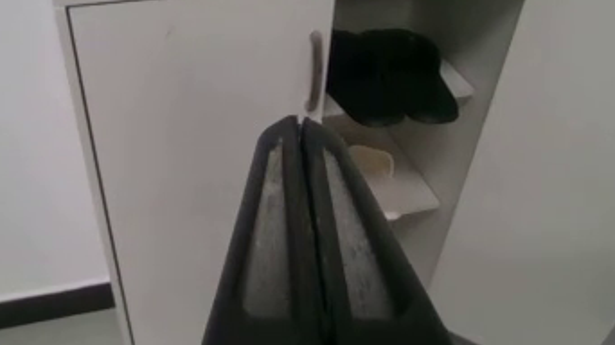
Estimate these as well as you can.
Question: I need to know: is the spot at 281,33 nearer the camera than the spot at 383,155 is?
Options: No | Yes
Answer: Yes

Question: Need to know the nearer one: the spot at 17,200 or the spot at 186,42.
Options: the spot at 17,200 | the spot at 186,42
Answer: the spot at 186,42

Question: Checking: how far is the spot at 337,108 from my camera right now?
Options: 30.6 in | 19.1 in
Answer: 30.6 in

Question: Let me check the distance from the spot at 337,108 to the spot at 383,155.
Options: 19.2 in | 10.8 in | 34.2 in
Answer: 10.8 in

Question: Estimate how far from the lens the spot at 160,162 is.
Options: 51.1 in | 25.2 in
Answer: 25.2 in

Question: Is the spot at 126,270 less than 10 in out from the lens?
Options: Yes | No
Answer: No

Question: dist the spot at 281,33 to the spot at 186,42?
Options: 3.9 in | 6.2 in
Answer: 3.9 in

